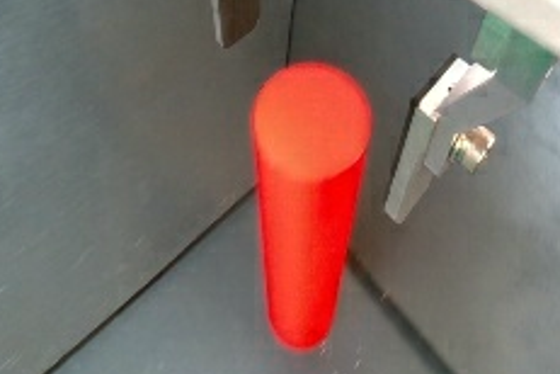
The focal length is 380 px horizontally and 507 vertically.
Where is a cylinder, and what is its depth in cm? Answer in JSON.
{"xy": [309, 122], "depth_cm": 15.7}
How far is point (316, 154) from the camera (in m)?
0.15
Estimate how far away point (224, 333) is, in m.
0.27
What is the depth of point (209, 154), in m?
0.30
